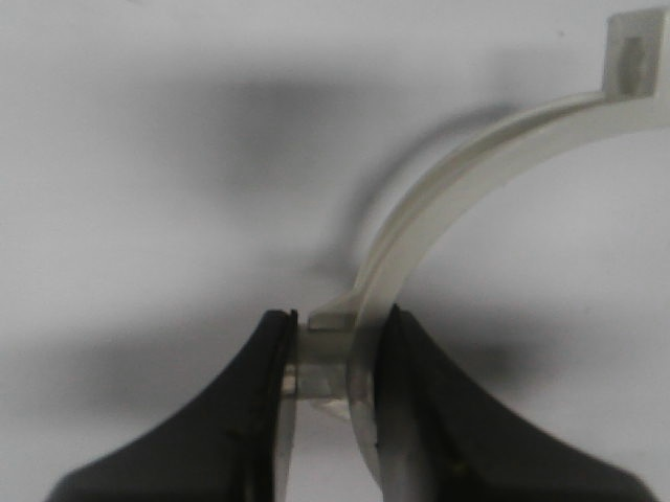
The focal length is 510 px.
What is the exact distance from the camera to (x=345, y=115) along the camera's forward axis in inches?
5.89

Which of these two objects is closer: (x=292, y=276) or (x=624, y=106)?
(x=624, y=106)

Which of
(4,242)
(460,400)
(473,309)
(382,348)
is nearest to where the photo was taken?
(460,400)

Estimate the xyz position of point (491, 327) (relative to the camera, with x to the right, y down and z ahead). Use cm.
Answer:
(4.9, 3.2, 16.4)

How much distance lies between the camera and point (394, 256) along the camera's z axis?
111mm

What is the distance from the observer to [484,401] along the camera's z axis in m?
0.080

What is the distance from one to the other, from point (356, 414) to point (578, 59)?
12.5cm

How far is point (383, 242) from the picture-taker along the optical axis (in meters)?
0.120

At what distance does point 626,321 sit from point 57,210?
18.0 cm

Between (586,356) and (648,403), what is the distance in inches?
1.22

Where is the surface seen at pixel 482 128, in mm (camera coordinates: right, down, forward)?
(45, -30, 157)

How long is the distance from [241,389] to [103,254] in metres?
0.079

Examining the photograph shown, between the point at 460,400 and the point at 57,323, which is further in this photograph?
the point at 57,323

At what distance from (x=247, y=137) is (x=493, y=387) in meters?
0.110

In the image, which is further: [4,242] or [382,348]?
[4,242]

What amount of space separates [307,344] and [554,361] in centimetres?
9.6

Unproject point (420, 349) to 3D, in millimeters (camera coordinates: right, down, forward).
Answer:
(16, 23, 97)

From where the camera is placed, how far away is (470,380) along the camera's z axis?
0.089 m

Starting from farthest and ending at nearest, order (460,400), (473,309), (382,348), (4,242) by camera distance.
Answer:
(473,309) > (4,242) > (382,348) > (460,400)

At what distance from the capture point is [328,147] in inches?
5.90

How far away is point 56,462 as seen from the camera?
0.147m

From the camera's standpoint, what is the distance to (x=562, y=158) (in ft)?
0.534

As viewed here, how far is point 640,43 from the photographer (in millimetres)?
100
